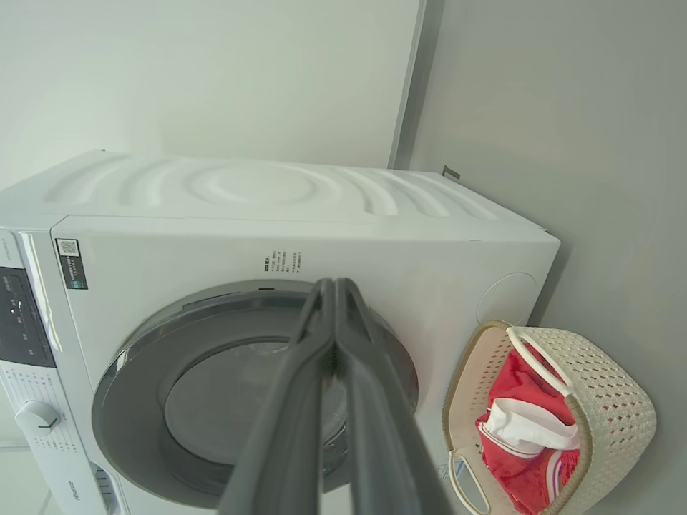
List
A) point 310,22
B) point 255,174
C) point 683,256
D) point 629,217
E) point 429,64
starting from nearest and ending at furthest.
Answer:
point 683,256
point 629,217
point 255,174
point 310,22
point 429,64

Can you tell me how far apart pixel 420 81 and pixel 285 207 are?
2.541 ft

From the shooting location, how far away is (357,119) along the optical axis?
3.269 feet

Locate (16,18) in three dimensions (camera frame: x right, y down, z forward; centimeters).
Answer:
(-74.0, -54.6, 75.0)

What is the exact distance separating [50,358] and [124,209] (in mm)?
227

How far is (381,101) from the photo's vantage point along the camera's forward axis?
98.8 cm

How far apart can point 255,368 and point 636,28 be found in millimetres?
699

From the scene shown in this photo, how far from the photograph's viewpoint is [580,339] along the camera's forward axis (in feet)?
1.645

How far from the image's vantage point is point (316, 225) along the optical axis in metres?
0.477

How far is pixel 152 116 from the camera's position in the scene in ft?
2.925

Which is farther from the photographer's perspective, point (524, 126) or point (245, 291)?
point (524, 126)

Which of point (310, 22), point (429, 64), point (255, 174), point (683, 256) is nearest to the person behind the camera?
point (683, 256)

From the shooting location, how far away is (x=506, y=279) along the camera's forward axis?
0.520 metres

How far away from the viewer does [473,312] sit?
53.2cm

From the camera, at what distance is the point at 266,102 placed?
0.934m

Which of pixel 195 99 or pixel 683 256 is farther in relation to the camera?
pixel 195 99

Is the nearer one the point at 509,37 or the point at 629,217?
the point at 629,217

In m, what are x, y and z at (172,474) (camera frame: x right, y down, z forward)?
(-0.273, 0.347, 0.514)

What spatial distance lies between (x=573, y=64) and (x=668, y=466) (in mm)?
589

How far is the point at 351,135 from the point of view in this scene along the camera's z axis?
1013mm

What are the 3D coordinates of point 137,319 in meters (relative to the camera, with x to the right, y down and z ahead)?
(-0.267, 0.080, 0.433)

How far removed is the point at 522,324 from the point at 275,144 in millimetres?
760

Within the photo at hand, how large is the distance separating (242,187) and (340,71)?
1.736 ft
